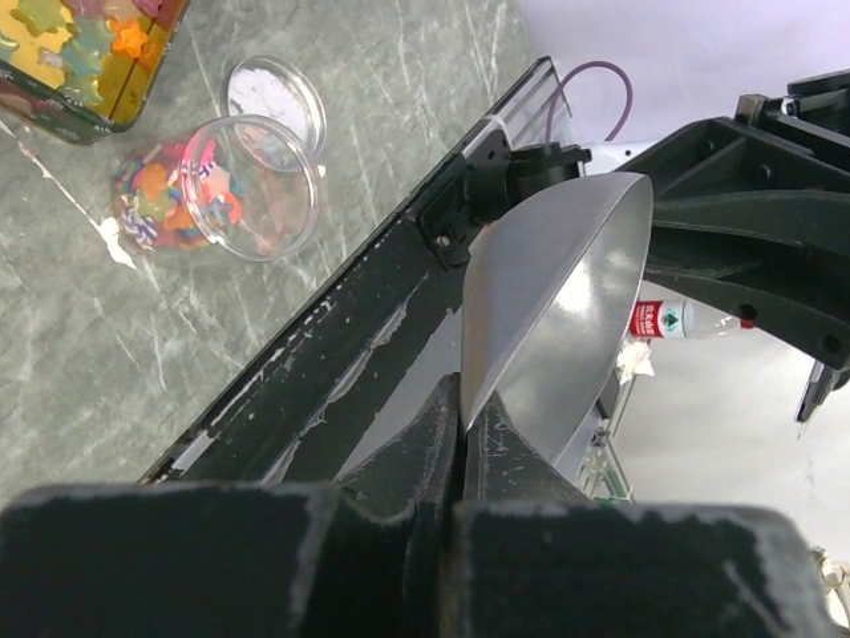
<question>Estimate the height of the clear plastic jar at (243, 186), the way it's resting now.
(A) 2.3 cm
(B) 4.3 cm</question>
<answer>(B) 4.3 cm</answer>
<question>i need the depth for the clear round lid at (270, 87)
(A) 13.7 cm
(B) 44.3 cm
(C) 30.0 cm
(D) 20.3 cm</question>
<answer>(B) 44.3 cm</answer>
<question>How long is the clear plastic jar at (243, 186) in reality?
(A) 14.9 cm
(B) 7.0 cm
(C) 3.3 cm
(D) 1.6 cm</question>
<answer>(A) 14.9 cm</answer>
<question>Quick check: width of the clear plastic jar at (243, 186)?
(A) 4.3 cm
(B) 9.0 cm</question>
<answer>(B) 9.0 cm</answer>
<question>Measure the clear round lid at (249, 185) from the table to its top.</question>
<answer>3.0 cm.</answer>
